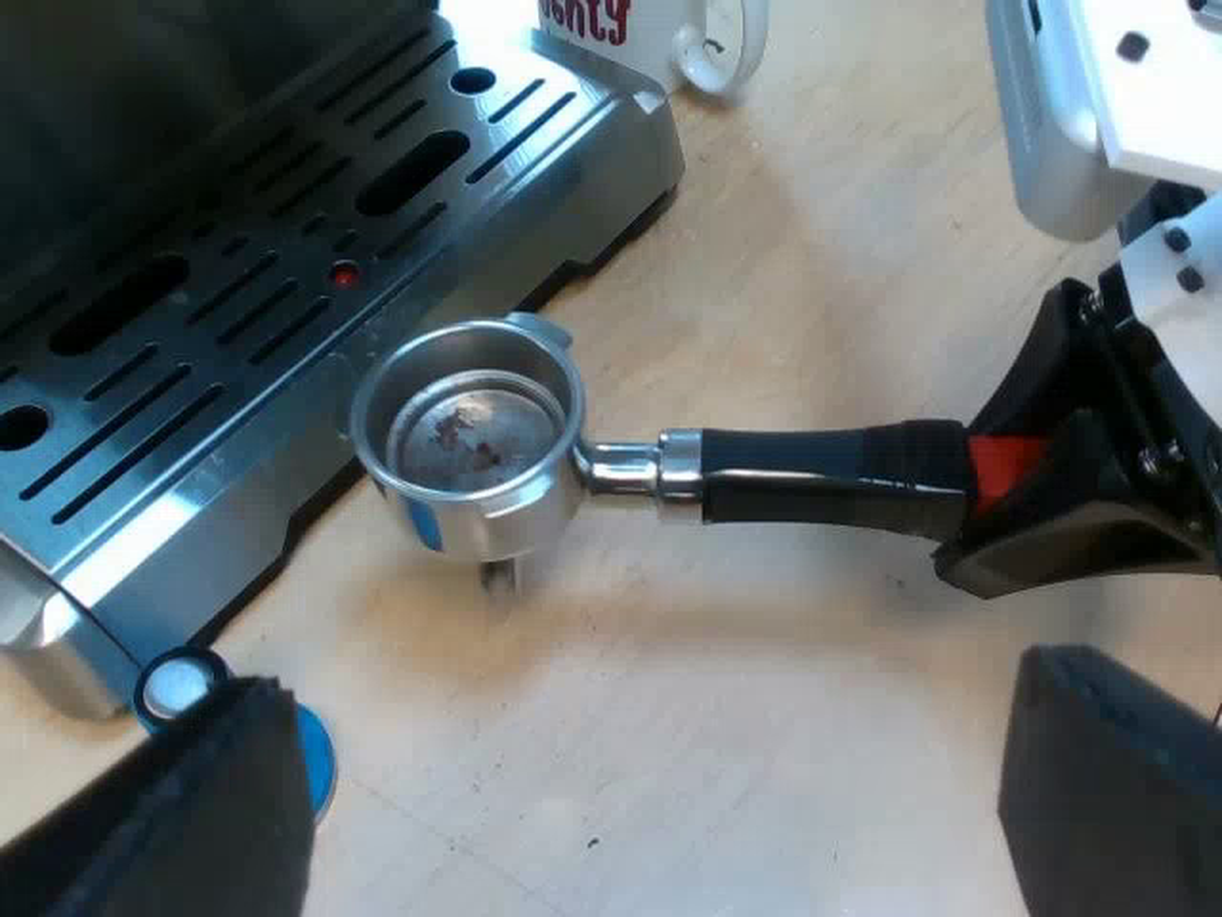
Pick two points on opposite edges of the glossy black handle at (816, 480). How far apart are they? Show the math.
True size ≈ 7.0 cm
Opposite edges: (703, 480), (974, 480)
Size in the image = 974 - 703 = 271 px
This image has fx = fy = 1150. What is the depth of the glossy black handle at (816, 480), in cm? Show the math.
Distance = focal length · true size / size in the image = 1150 · 7.0 / 271 = 29.7 cm
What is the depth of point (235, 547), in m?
0.37
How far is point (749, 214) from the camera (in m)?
0.51
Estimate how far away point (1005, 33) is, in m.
0.24
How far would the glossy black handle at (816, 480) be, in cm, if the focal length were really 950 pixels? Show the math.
Distance = focal length · true size / size in the image = 950 · 7.0 / 271 = 24.5 cm
